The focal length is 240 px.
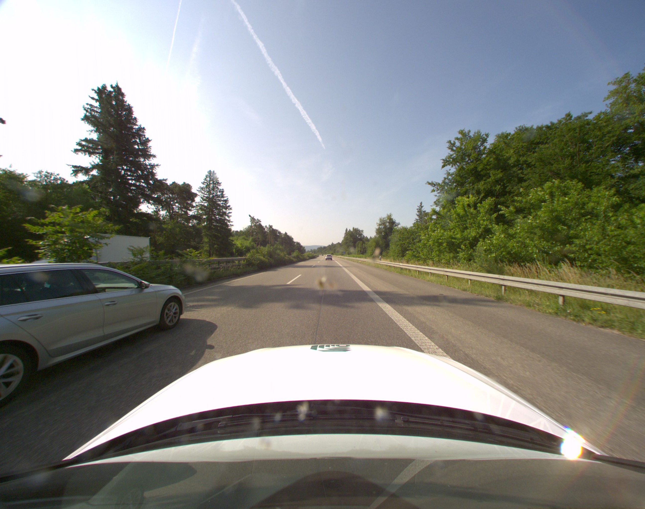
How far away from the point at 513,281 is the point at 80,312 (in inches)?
403

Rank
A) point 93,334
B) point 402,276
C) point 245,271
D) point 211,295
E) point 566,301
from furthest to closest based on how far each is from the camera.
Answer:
point 245,271, point 402,276, point 211,295, point 566,301, point 93,334

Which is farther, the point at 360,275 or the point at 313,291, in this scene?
the point at 360,275

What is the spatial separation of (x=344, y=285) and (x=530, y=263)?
327 inches

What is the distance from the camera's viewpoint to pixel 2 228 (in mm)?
24971

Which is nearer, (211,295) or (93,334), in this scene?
(93,334)

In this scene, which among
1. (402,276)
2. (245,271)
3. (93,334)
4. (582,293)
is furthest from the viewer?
(245,271)

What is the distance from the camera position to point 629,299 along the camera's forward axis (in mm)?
4698

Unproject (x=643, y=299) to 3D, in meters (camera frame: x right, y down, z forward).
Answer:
(5.96, 0.86, 4.54)

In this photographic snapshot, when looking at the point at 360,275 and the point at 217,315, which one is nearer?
the point at 217,315

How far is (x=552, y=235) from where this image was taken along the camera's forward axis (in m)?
10.3

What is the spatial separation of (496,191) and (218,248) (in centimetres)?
6915

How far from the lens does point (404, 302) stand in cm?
743

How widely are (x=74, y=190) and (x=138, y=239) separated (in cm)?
2204

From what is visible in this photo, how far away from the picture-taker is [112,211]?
1466 inches

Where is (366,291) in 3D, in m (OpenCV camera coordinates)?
(1.58, 1.51, 9.61)

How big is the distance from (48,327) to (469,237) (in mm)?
18295

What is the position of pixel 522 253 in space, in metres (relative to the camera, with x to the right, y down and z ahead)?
(8.75, 0.03, 10.81)

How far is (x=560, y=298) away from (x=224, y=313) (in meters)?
8.74

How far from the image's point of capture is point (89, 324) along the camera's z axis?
3.37 metres

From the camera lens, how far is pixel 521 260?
11.8 m

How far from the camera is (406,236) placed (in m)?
28.5

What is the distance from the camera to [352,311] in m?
6.33
